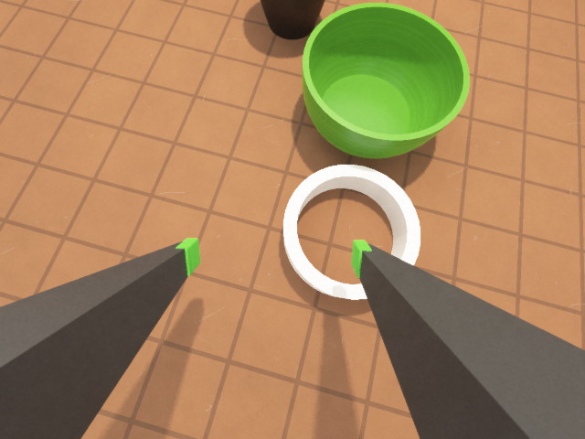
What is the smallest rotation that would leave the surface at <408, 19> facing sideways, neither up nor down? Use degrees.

1

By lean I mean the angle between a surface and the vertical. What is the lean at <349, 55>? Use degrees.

25

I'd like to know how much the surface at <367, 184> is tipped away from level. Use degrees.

89

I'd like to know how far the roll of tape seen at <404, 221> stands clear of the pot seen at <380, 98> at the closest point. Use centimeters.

1

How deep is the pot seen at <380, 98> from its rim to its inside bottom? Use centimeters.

5

